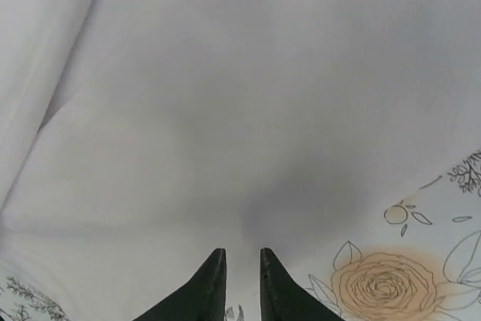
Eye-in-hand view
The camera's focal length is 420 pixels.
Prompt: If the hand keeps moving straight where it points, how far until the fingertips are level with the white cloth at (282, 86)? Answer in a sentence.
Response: Along the tool axis, the white cloth at (282, 86) sits beyond the tool tip by 3.4 centimeters.

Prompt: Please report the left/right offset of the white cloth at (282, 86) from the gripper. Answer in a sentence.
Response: Taken left-right from the claw, the white cloth at (282, 86) is located 1.3 centimeters right.

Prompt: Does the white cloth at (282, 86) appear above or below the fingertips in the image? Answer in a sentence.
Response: In the image, the white cloth at (282, 86) is above the fingertips.

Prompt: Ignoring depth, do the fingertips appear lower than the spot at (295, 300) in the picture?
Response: No.

